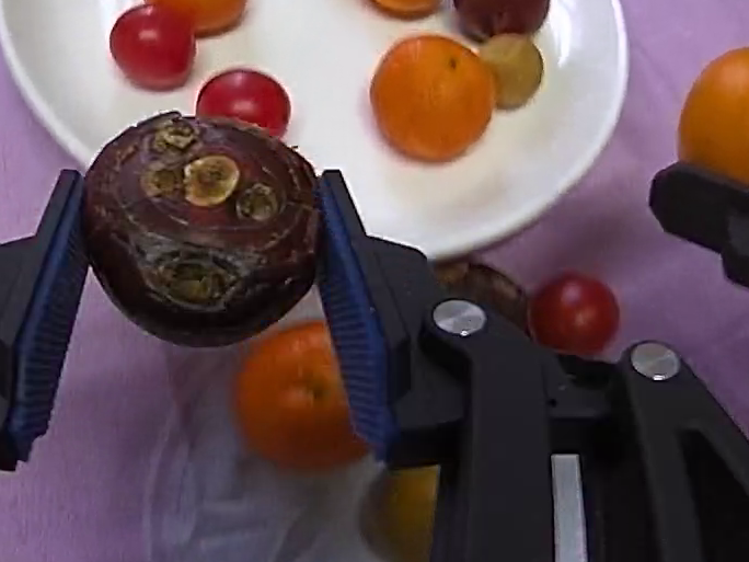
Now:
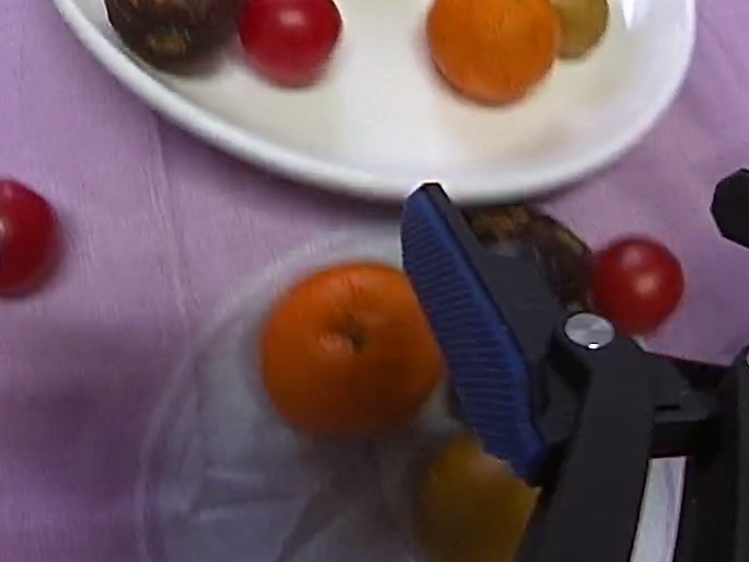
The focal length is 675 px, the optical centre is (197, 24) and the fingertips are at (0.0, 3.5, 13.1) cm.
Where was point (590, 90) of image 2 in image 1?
[529, 136]
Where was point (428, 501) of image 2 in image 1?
[393, 520]
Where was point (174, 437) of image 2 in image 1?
[171, 479]
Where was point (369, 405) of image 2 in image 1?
[329, 442]
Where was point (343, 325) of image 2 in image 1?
[304, 378]
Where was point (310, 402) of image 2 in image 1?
[280, 445]
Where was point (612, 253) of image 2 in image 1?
[549, 293]
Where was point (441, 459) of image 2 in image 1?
[399, 485]
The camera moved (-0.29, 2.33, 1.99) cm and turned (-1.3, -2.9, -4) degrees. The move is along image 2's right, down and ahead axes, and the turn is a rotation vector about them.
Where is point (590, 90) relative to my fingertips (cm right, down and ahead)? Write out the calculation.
Match in image 1: (529, 136)
Lens distortion: too large to triangulate
Estimated depth ≈ 20.2 cm
Right of the camera ≈ 13.5 cm
Down from the camera ≈ 2.2 cm
From the fingertips = (right, down, depth) − fingertips = (13.5, 2.2, 20.2) − (0.0, 3.5, 13.1) = (13.5, -1.3, 7.1) cm
Would the fingertips close on that exact spot? no
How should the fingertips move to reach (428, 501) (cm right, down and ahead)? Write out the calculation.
Match in image 1: (393, 520)
Lens distortion: too large to triangulate
Estimated depth ≈ 11.8 cm
Right of the camera ≈ 5.2 cm
Down from the camera ≈ 10.8 cm
From the fingertips = (right, down, depth) − fingertips = (5.2, 10.8, 11.8) − (0.0, 3.5, 13.1) = (5.2, 7.3, -1.3) cm
Would the fingertips close on that exact spot? no
